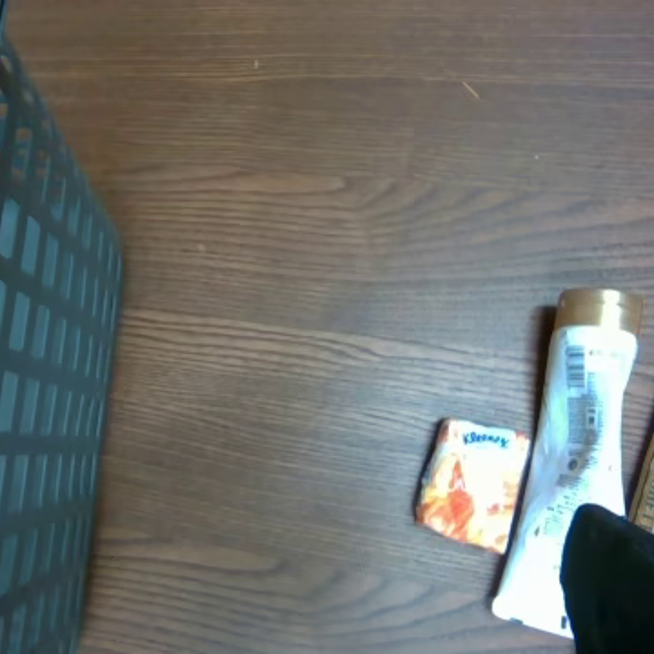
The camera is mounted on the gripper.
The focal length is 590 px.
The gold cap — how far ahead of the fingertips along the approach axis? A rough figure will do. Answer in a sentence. To be level with the gold cap, the gripper must still advance 26 cm.
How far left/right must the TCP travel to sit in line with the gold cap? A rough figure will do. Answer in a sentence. The horizontal offset in the image from the tool tip to the gold cap is 22 cm right.
